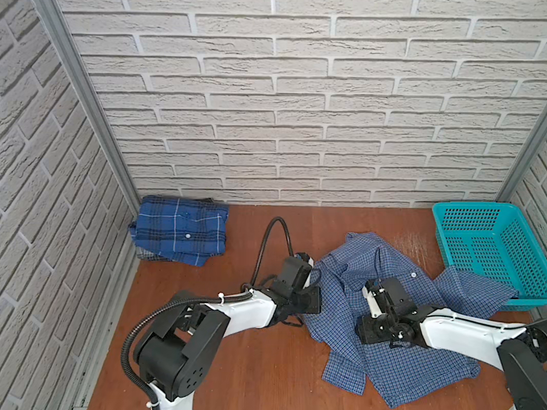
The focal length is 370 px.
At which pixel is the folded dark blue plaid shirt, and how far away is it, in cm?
(161, 228), 105.3 cm
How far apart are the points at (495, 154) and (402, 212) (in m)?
0.322
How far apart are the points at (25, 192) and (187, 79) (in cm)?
45.4
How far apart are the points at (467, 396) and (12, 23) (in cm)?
123.2
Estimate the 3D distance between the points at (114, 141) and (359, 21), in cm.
73.0
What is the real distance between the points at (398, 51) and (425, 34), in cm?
6.6
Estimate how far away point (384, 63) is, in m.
0.919
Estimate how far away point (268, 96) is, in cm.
98.3
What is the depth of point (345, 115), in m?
1.024
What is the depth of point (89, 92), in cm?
93.8
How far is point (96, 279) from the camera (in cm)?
102.6
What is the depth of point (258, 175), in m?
1.177
